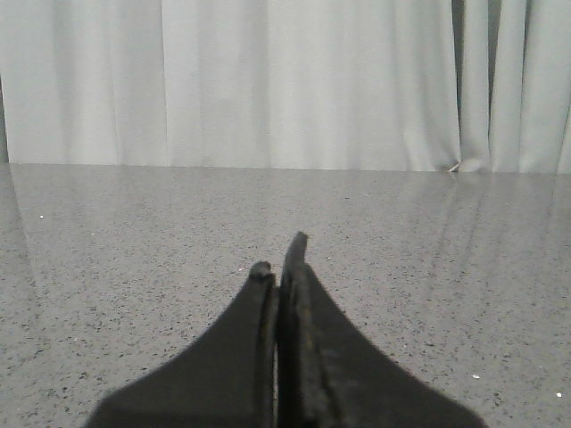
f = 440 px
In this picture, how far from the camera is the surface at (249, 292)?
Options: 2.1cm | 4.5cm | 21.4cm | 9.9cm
9.9cm
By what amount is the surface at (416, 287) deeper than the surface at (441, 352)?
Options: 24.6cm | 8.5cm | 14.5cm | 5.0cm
8.5cm
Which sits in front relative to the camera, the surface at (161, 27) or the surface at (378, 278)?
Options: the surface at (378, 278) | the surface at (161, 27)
the surface at (378, 278)
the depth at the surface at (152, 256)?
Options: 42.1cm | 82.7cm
42.1cm
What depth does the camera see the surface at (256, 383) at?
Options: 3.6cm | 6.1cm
6.1cm
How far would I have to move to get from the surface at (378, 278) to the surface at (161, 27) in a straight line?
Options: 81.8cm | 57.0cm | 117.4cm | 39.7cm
57.0cm
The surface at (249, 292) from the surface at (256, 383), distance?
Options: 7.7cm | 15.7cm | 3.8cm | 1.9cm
3.8cm
